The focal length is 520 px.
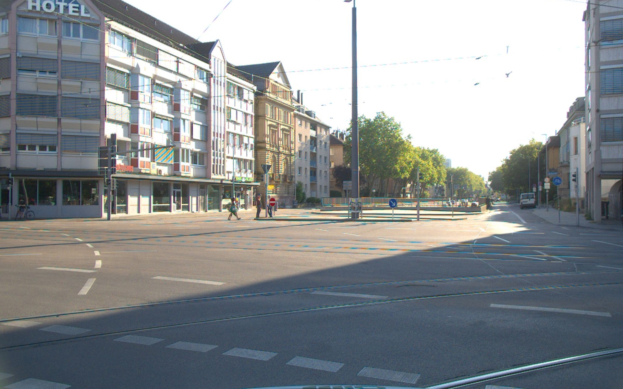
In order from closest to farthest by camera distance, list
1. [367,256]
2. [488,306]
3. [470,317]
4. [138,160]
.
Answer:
[470,317] < [488,306] < [367,256] < [138,160]

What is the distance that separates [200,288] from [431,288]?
3816 mm

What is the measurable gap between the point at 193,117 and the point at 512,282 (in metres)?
53.0

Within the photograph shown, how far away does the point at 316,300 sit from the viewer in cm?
771

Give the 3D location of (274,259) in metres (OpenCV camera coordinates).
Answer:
(-1.04, 1.59, 12.88)

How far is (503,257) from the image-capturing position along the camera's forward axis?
13.7 meters

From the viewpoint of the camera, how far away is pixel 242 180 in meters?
66.9

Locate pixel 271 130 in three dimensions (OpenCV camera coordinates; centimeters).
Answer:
(-685, -882, 7960)

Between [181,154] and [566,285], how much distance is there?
165 feet

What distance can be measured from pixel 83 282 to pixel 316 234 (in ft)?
44.3

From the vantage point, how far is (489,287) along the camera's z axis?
896 cm

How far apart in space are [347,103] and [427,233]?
1348cm

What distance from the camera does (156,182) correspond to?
52.4m

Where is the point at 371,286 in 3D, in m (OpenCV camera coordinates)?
(0.95, 1.57, 9.10)

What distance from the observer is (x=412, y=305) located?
7.45 m

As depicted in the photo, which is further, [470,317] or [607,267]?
[607,267]

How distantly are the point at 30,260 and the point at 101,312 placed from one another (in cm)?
679

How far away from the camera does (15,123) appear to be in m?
42.1

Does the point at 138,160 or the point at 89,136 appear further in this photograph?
the point at 138,160

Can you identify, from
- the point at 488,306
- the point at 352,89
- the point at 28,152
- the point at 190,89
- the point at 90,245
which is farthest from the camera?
the point at 190,89

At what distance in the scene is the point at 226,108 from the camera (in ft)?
211

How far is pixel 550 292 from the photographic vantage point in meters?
8.59

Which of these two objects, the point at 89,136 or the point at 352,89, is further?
the point at 89,136
